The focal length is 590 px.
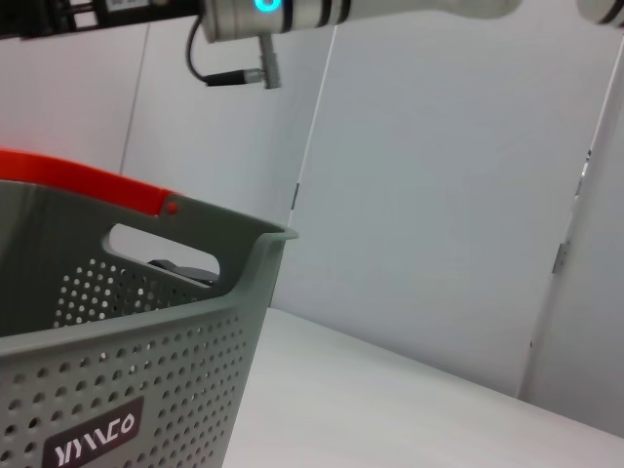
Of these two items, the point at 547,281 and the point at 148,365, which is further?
the point at 547,281

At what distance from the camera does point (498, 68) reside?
0.851 m

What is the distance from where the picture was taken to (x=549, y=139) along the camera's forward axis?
832 mm

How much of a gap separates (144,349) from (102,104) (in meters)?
0.353

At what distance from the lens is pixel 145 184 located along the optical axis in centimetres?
48.1

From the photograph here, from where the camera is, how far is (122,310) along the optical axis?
481 mm

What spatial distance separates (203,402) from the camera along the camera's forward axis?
0.345m

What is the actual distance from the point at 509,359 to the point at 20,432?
75.2 cm

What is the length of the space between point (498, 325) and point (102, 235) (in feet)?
1.935

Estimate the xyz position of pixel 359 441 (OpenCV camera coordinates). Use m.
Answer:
(0.050, 0.192, 0.565)

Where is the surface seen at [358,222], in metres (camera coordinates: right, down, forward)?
(0.081, -0.024, 0.922)

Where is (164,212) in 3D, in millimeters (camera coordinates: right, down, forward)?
(-113, -21, 473)

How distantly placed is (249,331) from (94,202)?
0.199 metres

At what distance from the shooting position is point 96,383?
252 mm

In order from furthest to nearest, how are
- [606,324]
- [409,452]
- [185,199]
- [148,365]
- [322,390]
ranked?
[606,324] → [322,390] → [409,452] → [185,199] → [148,365]

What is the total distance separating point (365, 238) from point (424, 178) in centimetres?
12.7

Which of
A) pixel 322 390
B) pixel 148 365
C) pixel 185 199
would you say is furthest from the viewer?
pixel 322 390

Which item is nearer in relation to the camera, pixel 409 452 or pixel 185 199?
pixel 185 199

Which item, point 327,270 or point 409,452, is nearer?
point 409,452

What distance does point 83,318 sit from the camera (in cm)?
49.3

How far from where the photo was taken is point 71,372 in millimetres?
238

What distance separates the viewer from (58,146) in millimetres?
525

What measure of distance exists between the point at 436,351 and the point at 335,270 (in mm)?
194
